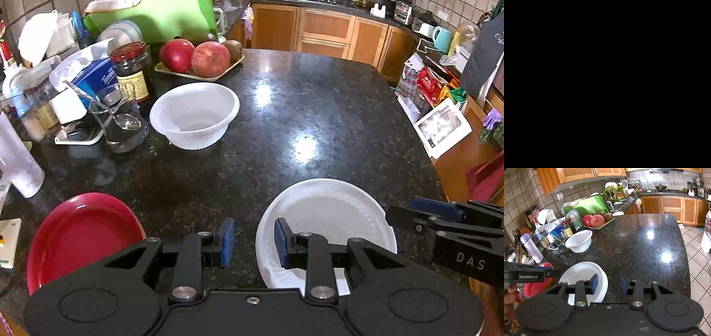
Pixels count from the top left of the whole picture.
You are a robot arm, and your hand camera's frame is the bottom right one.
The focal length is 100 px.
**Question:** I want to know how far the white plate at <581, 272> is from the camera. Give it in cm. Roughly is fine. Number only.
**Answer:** 21

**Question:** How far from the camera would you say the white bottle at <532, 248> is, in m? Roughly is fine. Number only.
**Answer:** 0.42

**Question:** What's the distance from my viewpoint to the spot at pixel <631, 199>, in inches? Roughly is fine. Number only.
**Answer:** 65

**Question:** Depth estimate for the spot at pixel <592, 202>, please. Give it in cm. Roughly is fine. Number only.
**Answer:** 62

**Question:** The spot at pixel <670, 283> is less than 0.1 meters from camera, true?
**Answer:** No.

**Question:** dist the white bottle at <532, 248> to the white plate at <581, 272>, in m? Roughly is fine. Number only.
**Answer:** 0.44

